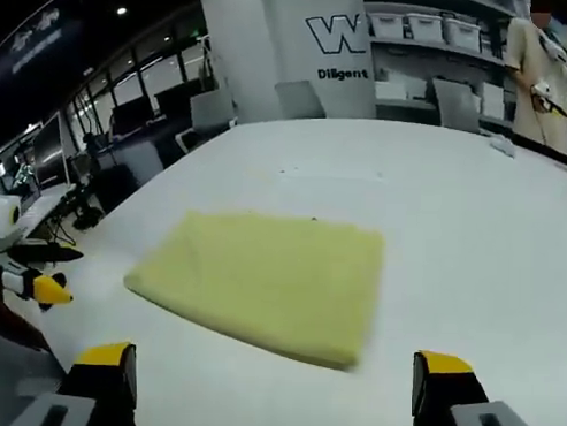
Along the camera's viewing axis, point (274,248) is 0.35m out.
Point (269,276) sits 0.31m from the camera.
The camera's distance to point (74,134) is greater than its distance to point (267,39) by 2.08m.
The estimated depth of point (334,106) from the camera is 2.49m.
Point (309,54) is at a depth of 2.24m.
A string stretched from point (451,283) to point (74,134) would measure 6.96m.
The estimated depth of point (451,283) from the camera is 0.25m.
